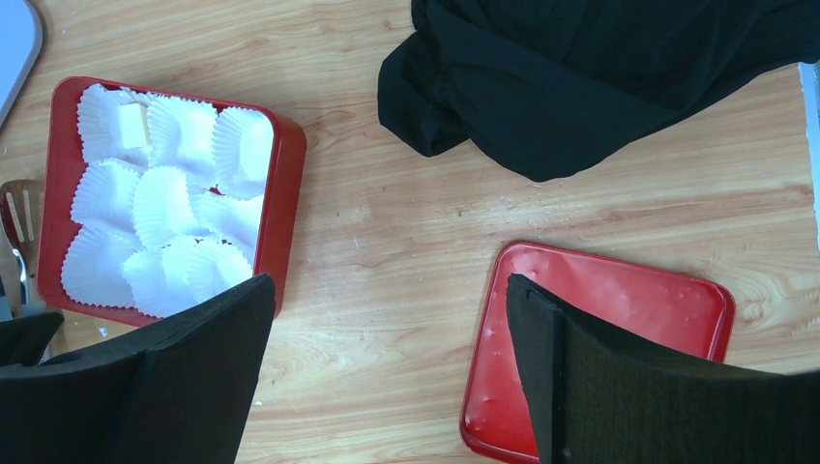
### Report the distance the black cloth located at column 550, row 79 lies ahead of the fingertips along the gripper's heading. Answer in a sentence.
The forward distance from the fingertips along the gripper's pointing direction to the black cloth located at column 550, row 79 is 15.6 cm.

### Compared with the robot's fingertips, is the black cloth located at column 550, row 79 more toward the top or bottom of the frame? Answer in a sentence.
The black cloth located at column 550, row 79 is closer to the top edge than the robot's fingertips.

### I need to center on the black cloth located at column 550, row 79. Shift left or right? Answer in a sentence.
To bring the tool in line with the black cloth located at column 550, row 79, nudge it right.

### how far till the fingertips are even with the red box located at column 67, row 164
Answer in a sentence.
Depth-wise, along the approach, the red box located at column 67, row 164 lies in front of the fingers by 17.8 cm.

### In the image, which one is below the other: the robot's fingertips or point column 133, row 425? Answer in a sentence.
In the image, point column 133, row 425 is below the robot's fingertips.

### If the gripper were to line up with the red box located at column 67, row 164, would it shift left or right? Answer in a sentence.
Compared with the jaws, the red box located at column 67, row 164 is off to the left.

